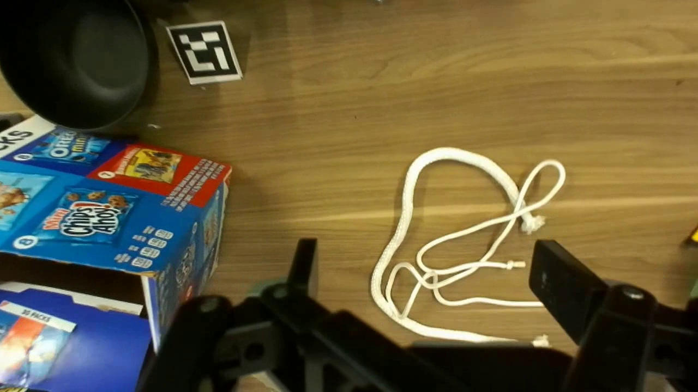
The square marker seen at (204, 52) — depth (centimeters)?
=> About 46.1 centimeters.
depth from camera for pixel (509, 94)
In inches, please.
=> About 18.2 inches.
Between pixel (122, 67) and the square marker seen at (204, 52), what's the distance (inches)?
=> About 4.5 inches.
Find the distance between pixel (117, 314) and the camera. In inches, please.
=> About 15.9 inches.
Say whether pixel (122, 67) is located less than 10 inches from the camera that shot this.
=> No.
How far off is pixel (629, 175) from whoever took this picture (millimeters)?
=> About 484 millimeters.
